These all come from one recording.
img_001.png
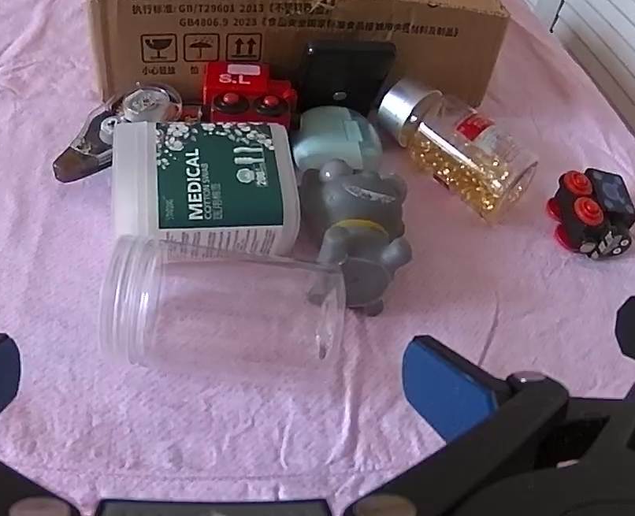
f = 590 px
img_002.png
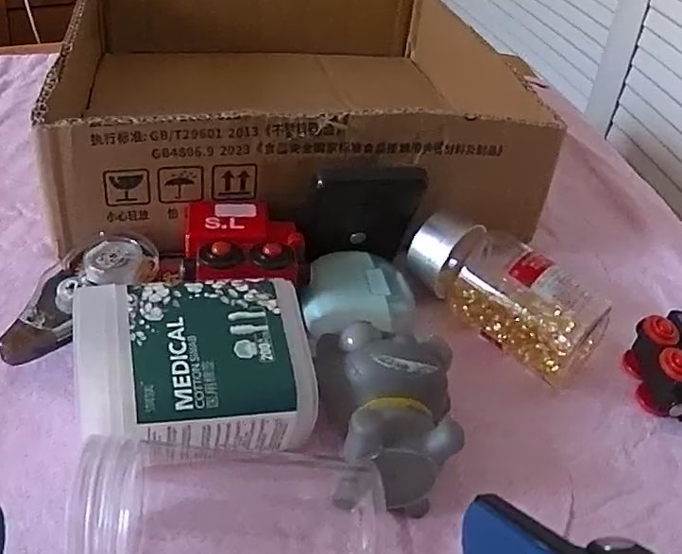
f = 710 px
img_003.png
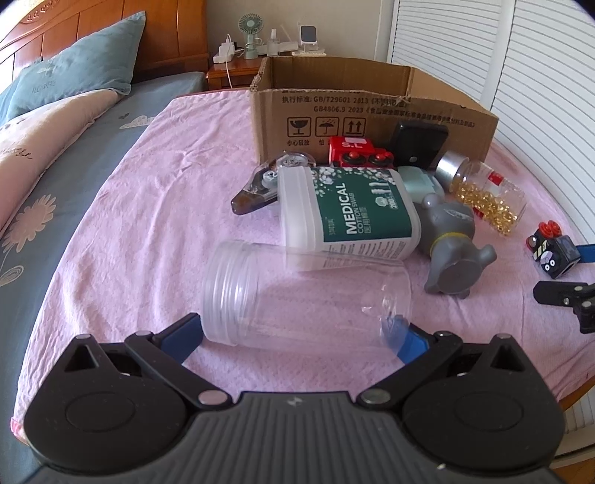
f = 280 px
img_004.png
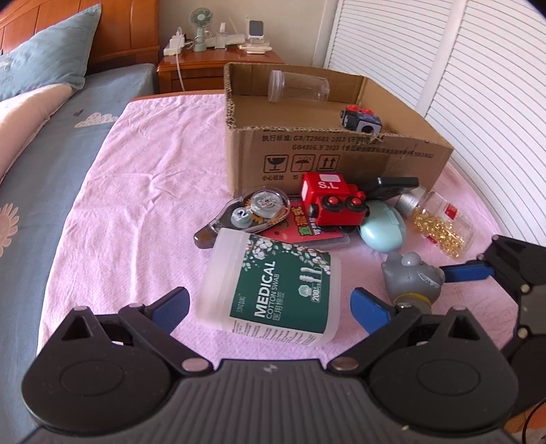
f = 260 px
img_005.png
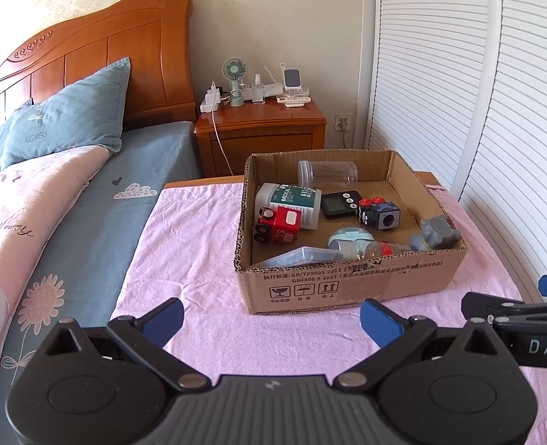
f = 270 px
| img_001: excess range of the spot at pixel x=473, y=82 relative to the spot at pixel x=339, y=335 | 101 mm |
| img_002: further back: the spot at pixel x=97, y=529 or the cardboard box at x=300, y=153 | the cardboard box at x=300, y=153 |
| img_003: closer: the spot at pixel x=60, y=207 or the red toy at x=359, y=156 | the red toy at x=359, y=156 |
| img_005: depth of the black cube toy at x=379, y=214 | 334 mm |
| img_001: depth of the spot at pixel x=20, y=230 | 269 mm |
